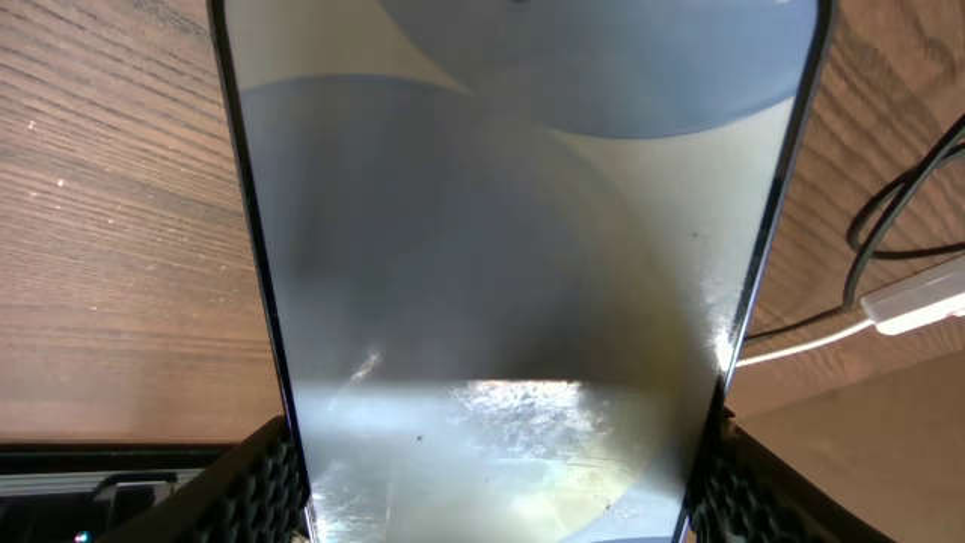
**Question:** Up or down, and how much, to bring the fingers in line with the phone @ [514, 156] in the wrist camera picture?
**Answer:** up: 5.7 centimetres

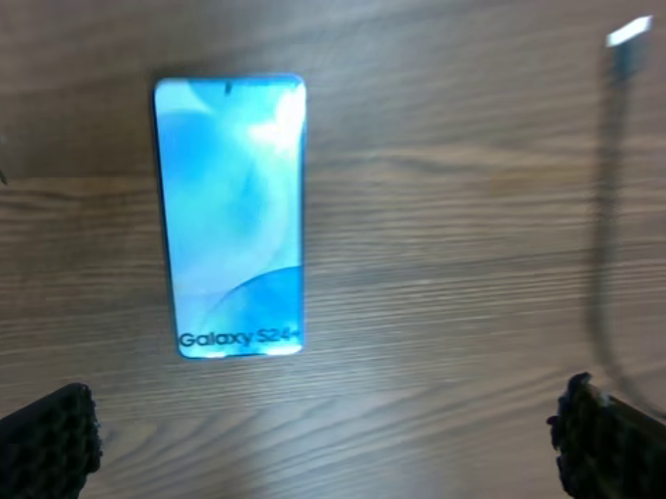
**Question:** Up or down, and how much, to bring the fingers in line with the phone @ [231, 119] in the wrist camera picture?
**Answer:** up: 3.2 centimetres

